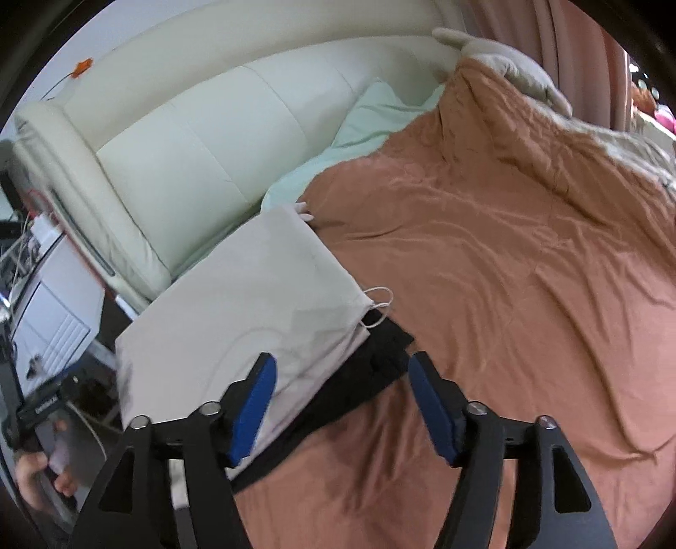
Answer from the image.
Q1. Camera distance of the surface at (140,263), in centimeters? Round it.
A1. The camera sees the surface at (140,263) at a depth of 46 centimeters.

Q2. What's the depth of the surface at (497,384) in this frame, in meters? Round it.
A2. From the viewpoint of this photo, the surface at (497,384) is 0.23 meters away.

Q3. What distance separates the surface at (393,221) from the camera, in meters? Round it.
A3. The surface at (393,221) is at a depth of 0.46 meters.

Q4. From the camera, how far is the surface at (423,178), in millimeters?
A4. In this image, the depth of the surface at (423,178) is roughly 498 millimeters.

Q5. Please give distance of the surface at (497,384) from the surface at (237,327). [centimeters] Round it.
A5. The direct distance between the surface at (497,384) and the surface at (237,327) works out to 28 centimeters.

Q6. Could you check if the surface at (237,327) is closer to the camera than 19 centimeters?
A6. no

